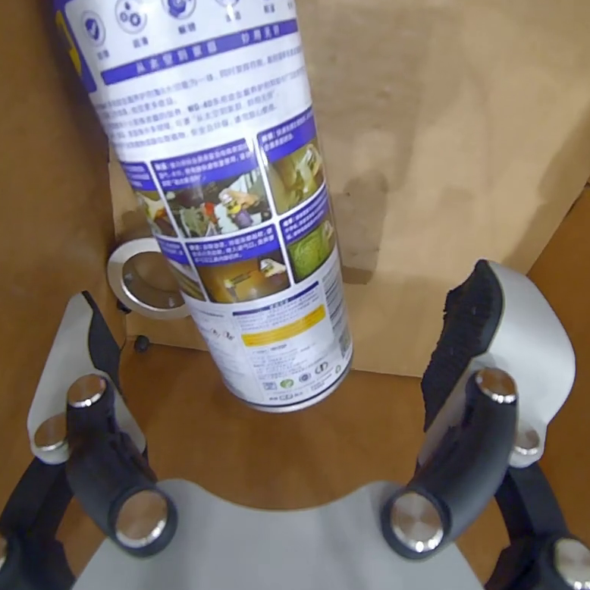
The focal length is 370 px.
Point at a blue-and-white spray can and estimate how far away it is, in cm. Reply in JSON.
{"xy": [214, 134], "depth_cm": 8.9}
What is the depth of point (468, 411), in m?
0.068
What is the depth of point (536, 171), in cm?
16.1
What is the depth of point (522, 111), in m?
0.146
